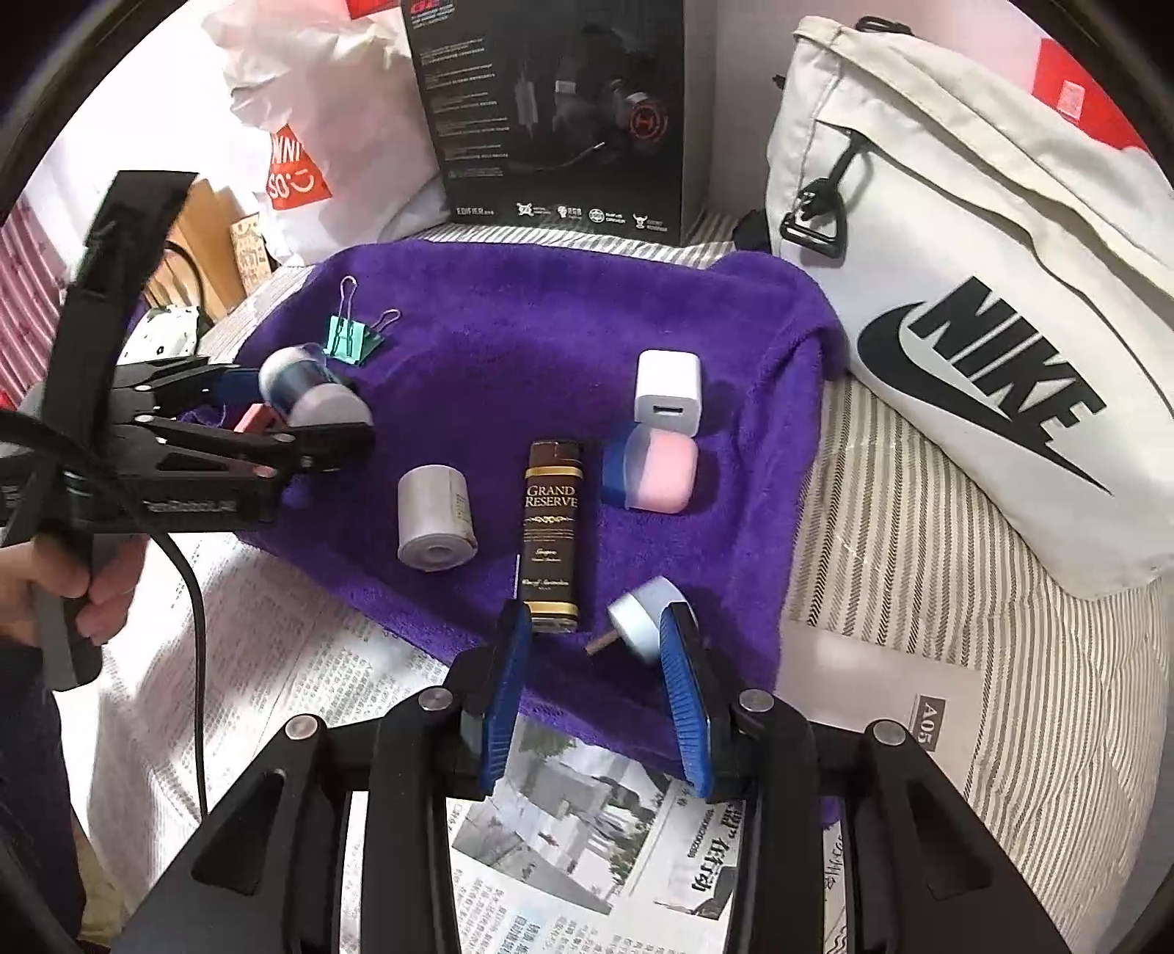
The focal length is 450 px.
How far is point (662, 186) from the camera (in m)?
0.25
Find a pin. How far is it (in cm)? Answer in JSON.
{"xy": [646, 617], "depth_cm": 13.5}
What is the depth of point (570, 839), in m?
0.12
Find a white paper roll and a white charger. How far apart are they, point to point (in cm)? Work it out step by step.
White paper roll: pixel (434, 525), depth ~ 15.0 cm
White charger: pixel (668, 386), depth ~ 17.9 cm
Gap in the image plane ~ 10.2 cm
Depth gap = 17.9 - 15.0 = 2.9 cm
Straight-line distance = sqrt(gap in the image plane**2 + depth gap**2) = sqrt(10.2**2 + 2.9**2) = 10.6 cm
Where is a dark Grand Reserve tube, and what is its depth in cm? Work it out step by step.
Location: (551, 544)
Opposite edges: (522, 536), (577, 537)
Apparent span = sqrt((577 - 522)**2 + (537 - 536)**2) = 55 px
True span ~ 2.0 cm
Distance = focal length * true span / apparent span = 450 * 2.0 / 55 = 16.4 cm
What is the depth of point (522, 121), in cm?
23.7
